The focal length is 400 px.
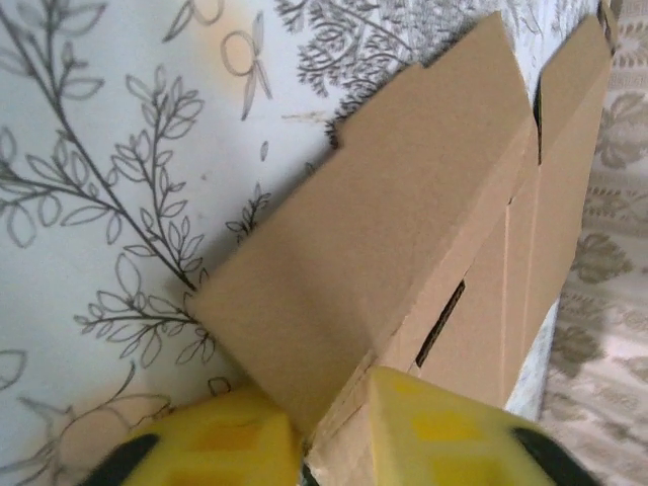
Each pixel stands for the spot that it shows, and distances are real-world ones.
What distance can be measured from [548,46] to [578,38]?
0.054 meters

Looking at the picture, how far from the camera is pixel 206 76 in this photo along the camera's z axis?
6.2 centimetres

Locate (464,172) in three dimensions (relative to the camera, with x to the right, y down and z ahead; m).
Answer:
(0.040, -0.021, 0.115)

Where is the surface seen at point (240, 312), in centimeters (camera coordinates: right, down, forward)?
(-1.6, 1.2, 7.1)

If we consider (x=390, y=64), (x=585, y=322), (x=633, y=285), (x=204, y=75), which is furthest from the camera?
(x=585, y=322)

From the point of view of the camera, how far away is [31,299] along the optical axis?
0.051 meters

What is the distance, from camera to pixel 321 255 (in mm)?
81

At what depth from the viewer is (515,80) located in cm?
13.7

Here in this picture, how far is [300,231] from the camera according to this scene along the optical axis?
7.8cm

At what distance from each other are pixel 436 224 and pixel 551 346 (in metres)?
0.518

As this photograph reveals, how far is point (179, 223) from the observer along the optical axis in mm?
65

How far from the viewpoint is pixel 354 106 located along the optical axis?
9.2cm

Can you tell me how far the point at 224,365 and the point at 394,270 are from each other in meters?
0.044

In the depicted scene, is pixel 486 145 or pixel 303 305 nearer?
pixel 303 305

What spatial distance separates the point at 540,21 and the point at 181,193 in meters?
0.190

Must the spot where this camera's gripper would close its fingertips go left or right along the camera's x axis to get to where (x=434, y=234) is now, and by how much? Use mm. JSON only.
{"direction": "right", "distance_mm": 27}

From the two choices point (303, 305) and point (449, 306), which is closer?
point (303, 305)

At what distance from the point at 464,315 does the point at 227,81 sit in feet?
0.435

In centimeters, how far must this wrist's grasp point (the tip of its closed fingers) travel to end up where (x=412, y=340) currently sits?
3.6

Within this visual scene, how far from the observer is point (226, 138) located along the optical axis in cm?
6.8

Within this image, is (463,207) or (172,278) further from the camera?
(463,207)

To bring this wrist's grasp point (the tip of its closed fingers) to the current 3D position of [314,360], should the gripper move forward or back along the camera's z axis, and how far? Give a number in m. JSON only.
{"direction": "back", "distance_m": 0.018}

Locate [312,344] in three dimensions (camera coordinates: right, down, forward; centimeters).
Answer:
(-0.3, 2.0, 7.6)

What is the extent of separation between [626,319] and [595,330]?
4.0cm

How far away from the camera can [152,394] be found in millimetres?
68

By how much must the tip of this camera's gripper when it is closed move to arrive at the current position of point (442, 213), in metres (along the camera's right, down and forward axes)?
(0.030, -0.043, 0.014)

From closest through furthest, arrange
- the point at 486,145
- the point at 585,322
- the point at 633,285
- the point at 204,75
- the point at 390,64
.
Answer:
the point at 204,75 → the point at 390,64 → the point at 486,145 → the point at 633,285 → the point at 585,322
